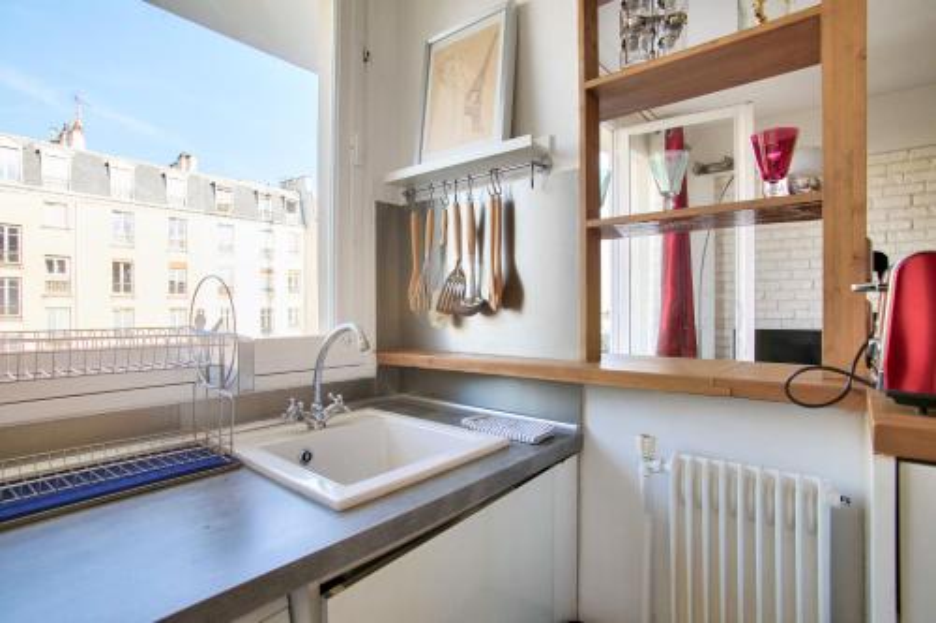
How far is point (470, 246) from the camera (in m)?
1.540
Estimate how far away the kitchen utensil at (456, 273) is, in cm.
157.6
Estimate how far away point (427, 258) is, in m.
1.660
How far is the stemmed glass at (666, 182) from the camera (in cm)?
126.6
